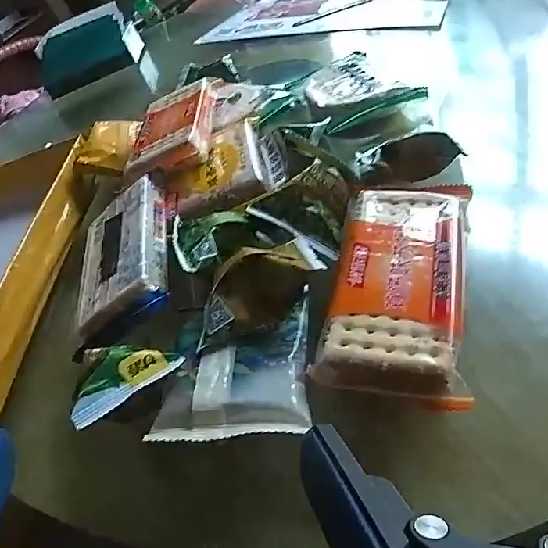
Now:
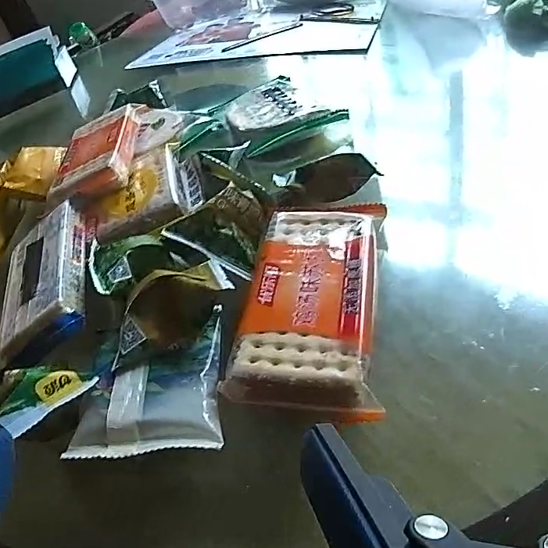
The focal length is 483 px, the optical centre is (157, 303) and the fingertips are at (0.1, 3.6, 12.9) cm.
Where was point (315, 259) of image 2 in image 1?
[404, 241]
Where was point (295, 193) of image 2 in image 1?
[380, 172]
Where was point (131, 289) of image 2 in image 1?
[218, 267]
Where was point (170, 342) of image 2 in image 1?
[259, 322]
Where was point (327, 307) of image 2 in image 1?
[419, 290]
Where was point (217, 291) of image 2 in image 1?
[308, 271]
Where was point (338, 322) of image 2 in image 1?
[430, 306]
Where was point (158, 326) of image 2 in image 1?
[246, 306]
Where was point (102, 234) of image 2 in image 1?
[184, 209]
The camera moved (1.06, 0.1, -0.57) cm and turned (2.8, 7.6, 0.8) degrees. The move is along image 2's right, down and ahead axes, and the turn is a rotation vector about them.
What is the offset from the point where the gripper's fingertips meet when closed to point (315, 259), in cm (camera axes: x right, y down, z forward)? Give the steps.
Match in image 1: (404, 241)
Lens distortion: too large to triangulate
Estimated depth ≈ 21.7 cm
Right of the camera ≈ 7.4 cm
Down from the camera ≈ -2.0 cm
Offset = (right, down, depth) - fingertips = (7.4, -2.0, 21.7) - (0.1, 3.6, 12.9) = (7.3, -5.6, 8.8) cm
Between the fingers? no
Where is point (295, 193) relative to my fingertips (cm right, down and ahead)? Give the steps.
Match in image 1: (380, 172)
Lens distortion: too large to triangulate
Estimated depth ≈ 25.7 cm
Right of the camera ≈ 7.7 cm
Down from the camera ≈ -6.1 cm
Offset = (right, down, depth) - fingertips = (7.7, -6.1, 25.7) - (0.1, 3.6, 12.9) = (7.6, -9.7, 12.8) cm
Between the fingers? no
